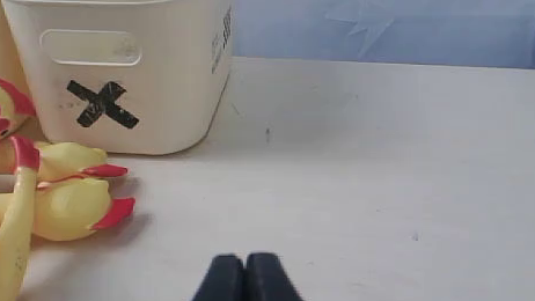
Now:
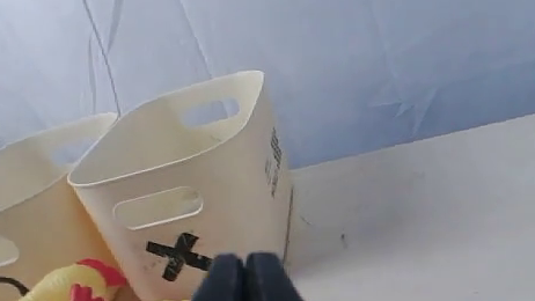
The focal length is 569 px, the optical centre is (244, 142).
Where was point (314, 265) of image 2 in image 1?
[233, 150]
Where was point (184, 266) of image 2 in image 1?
[103, 116]
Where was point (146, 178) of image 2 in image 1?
[86, 11]
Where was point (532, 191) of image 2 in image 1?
[455, 136]
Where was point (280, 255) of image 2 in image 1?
[203, 132]
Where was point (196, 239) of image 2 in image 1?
[123, 91]
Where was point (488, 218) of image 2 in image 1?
[408, 149]
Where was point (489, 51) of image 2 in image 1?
out of view
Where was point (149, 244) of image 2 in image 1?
[72, 83]
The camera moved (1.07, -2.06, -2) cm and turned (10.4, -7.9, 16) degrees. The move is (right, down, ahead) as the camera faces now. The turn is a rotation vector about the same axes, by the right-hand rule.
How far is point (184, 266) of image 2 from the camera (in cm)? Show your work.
Match in image 1: (103, 116)
Lens distortion: small
Without the rotation = (103, 116) rotated by (-10.4, 7.9, -16) degrees = (195, 247)
Disparity in y = 247 − 266 = -19 px
Pixels from centre = 247 − 142 = 105 px
Depth = (focal length × move down − pixels from centre × move ahead) / disparity = (569 × (-2.06) − 105 × (-2)) / (-19) = (-1172.14 − (-210)) / (-19) = -962.14 / (-19) = 50.6 cm
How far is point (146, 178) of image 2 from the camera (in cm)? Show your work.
Match in image 1: (86, 11)
Lens distortion: small
Without the rotation = (86, 11) rotated by (-10.4, 7.9, -16) degrees = (155, 153)
Disparity in y = 153 − 178 = -25 px
Pixels from centre = 153 − 142 = 11 px
Depth = (focal length × move down − pixels from centre × move ahead) / disparity = (569 × (-2.06) − 11 × (-2)) / (-25) = (-1172.14 − (-22)) / (-25) = -1150.14 / (-25) = 46.0 cm
